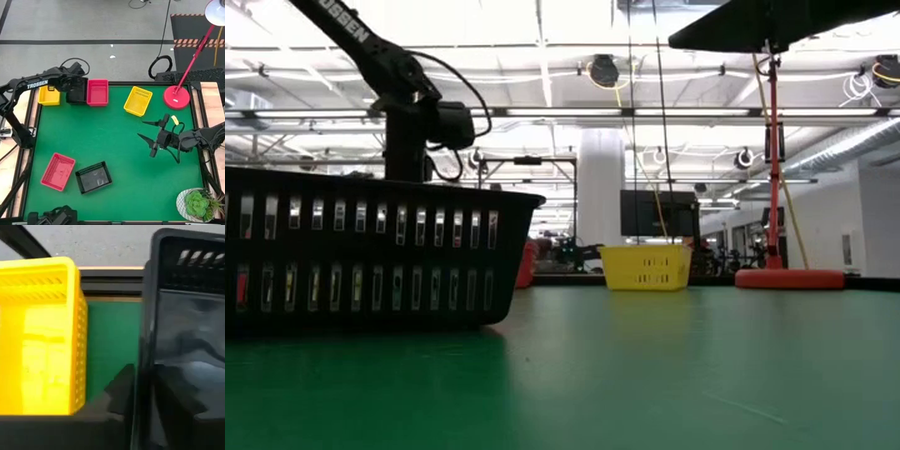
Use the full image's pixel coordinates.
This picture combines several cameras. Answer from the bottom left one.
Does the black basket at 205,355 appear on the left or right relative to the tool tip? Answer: From what I can see, right.
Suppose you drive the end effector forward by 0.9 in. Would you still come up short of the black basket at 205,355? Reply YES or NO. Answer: YES
